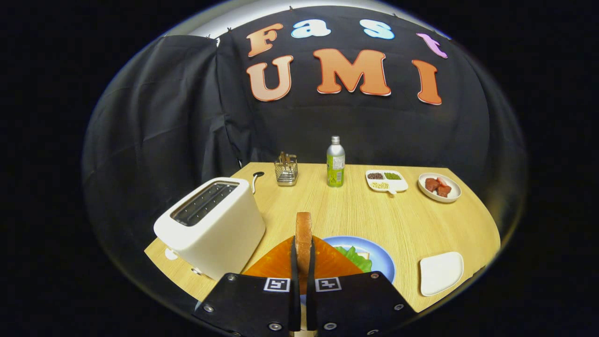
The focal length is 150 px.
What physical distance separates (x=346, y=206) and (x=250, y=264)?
32.8cm

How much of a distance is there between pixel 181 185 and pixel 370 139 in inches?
42.18

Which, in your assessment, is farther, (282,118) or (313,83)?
(282,118)

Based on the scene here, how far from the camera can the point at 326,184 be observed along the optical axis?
58.5 cm

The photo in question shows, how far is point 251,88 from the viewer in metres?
0.77

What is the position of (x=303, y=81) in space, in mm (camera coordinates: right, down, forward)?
(1, -557, 661)

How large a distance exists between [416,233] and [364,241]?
0.581 feet

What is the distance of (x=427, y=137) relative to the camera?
1.956 feet

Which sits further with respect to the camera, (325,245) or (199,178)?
(199,178)

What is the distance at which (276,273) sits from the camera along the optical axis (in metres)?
0.08

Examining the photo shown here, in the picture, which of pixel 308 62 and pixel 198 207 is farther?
pixel 308 62

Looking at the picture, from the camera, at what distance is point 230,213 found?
0.22 m

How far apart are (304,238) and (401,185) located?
0.53m

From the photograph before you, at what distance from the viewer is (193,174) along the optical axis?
2.424 ft

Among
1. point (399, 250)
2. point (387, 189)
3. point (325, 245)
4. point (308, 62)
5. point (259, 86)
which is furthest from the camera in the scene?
point (259, 86)

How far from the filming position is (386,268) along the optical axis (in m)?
0.21

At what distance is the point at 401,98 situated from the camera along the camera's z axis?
1.798 feet

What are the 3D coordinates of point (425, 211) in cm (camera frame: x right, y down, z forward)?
(39.2, 13.6, 36.4)

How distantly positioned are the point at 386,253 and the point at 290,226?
0.25 meters

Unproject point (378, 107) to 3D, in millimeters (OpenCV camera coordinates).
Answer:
(367, -381, 622)

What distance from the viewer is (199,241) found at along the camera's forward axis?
152 millimetres

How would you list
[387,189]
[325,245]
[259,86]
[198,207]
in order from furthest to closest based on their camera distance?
[259,86] > [387,189] > [198,207] > [325,245]

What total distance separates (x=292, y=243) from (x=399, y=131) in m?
0.79
